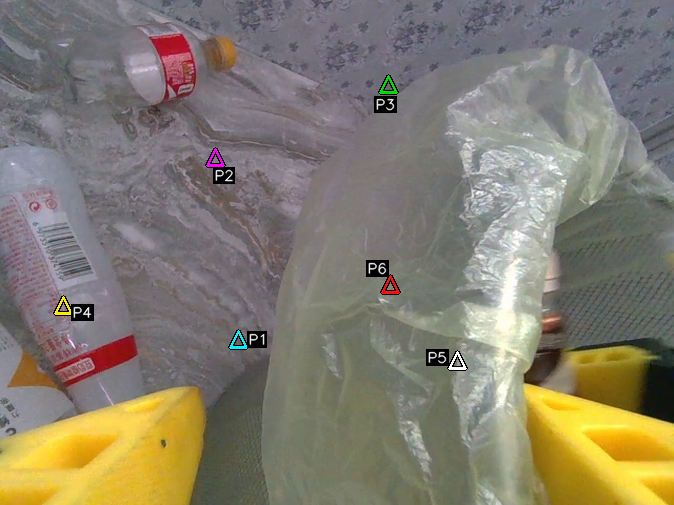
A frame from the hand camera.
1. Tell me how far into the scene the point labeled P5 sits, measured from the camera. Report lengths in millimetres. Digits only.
68
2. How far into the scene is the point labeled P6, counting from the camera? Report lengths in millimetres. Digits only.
80
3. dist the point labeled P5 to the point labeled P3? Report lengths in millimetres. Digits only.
558
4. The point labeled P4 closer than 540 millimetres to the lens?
yes
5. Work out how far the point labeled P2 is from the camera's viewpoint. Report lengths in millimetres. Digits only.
395
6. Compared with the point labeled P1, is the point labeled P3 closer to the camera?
no
